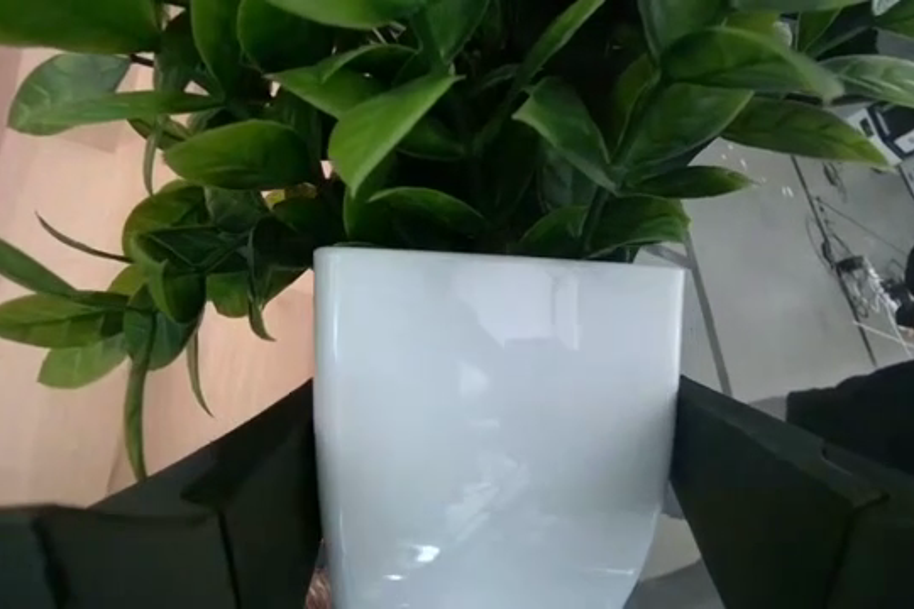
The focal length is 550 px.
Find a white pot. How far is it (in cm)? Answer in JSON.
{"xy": [496, 374], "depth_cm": 8.0}
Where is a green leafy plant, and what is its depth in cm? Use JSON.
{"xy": [447, 142], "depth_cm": 9.6}
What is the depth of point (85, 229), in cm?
38.8
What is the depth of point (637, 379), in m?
0.09
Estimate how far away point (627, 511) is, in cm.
8.7
